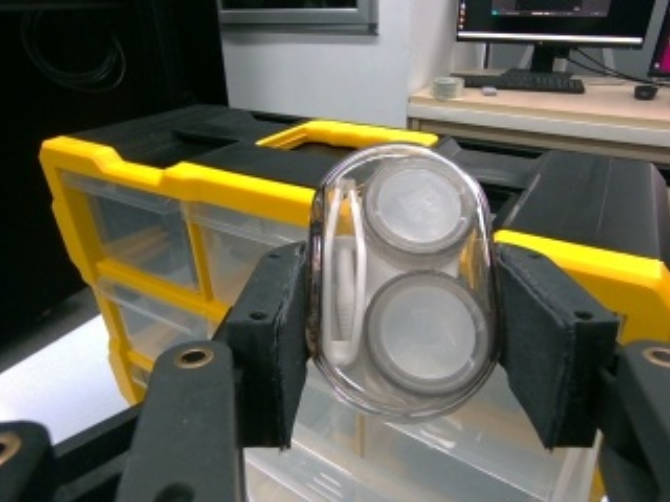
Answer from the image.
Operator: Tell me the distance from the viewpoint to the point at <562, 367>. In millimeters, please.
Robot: Approximately 67 millimeters.
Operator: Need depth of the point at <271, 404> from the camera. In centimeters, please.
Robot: It's roughly 7.2 centimeters from the lens.
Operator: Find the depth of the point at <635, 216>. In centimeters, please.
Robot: Approximately 19.6 centimeters.
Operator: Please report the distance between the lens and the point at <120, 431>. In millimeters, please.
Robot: Depth: 65 millimeters.
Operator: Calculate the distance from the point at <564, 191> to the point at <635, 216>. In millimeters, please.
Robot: Roughly 37 millimeters.
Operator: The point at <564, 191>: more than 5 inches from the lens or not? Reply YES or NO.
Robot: YES
